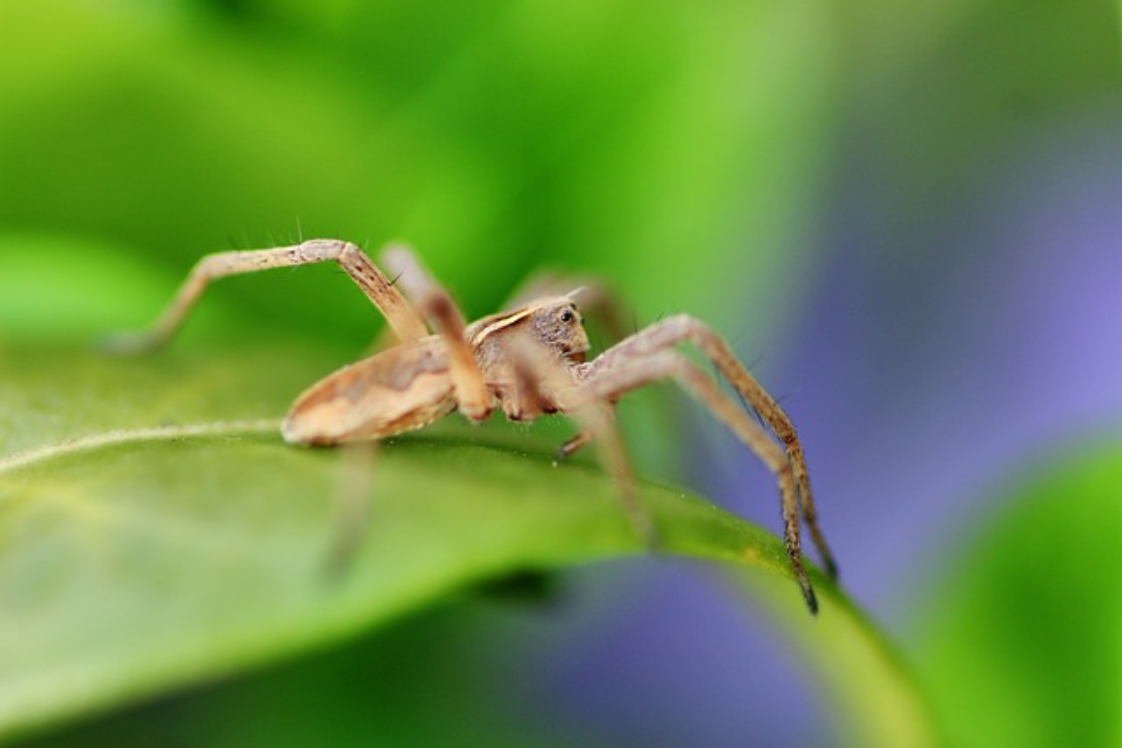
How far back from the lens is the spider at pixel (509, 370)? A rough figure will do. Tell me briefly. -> About 7 cm from the camera.
